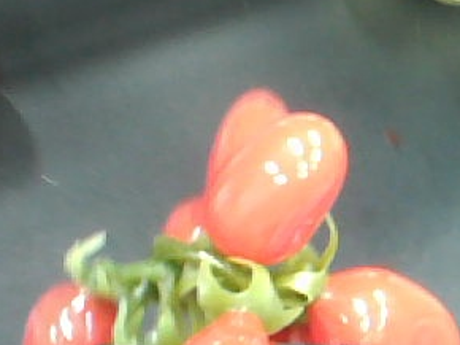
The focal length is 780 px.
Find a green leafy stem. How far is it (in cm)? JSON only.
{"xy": [168, 293], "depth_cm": 15.0}
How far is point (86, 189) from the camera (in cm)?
51.8
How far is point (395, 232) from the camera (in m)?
0.497
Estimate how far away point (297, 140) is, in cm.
13.8
